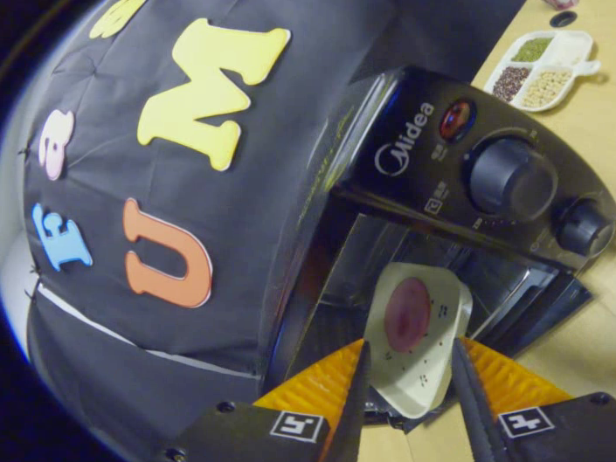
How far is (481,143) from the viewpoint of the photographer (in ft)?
0.291

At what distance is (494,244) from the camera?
0.115m

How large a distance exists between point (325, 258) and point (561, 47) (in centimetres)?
37.4

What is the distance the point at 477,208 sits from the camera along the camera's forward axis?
0.103 m

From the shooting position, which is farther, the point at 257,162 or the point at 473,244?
the point at 257,162

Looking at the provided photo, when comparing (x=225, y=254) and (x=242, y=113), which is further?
(x=225, y=254)

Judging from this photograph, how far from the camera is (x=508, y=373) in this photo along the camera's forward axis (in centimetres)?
7.9

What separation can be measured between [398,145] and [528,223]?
8.3 centimetres

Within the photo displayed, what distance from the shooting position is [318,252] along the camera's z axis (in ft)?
0.406

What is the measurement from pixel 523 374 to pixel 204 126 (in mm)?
631

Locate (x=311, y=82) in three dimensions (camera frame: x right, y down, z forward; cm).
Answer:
(-1.8, -31.9, 47.1)

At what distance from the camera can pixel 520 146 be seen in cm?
8.2

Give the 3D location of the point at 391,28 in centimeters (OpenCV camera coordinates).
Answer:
(10.7, -42.5, 36.9)

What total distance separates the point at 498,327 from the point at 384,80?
21.1cm

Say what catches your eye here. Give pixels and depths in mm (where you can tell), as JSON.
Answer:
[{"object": "black electric oven", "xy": [454, 166], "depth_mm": 94}, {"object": "white plate", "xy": [422, 380]}]

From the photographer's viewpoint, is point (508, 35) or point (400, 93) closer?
point (400, 93)

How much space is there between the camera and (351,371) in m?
0.108

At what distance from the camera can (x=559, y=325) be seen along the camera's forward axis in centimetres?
13.9
